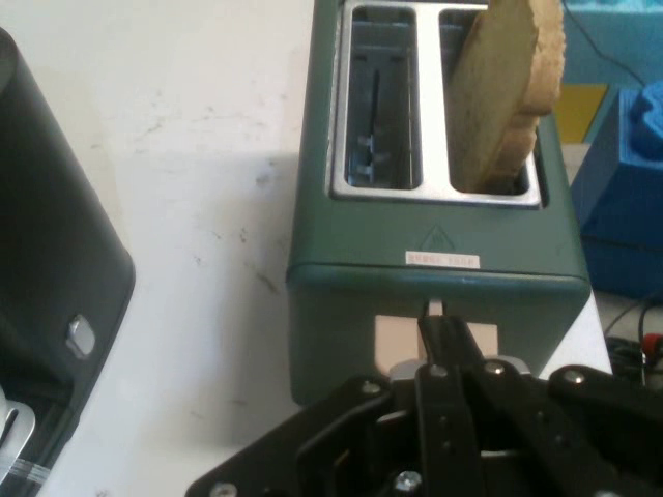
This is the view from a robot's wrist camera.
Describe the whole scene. A green two-slot toaster stands on a scuffed white surface, with a slice of bread sticking out of its right slot. A black object is on the left and blue objects are on the right. Black gripper parts with metal screws reach in from the bottom toward the front of the toaster.
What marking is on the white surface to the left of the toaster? Small dark scuffs and smudges
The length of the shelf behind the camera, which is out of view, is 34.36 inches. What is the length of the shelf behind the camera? The shelf behind the camera is 34.36 inches long.
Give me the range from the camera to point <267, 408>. 38.9 centimeters
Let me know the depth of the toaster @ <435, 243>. 26.5 centimeters
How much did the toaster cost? The photo doesn't show what the toaster cost, so I can't tell.
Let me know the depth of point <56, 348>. 34.8 centimeters
